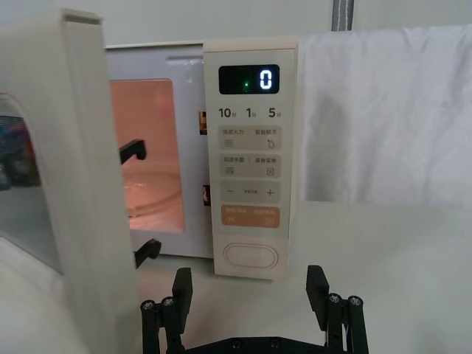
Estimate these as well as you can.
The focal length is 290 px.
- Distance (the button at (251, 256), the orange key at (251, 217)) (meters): 0.045
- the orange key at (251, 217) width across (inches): 0.9
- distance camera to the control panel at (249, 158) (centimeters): 27.2
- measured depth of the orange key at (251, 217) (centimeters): 29.1
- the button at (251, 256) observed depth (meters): 0.307
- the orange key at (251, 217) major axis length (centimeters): 5.8
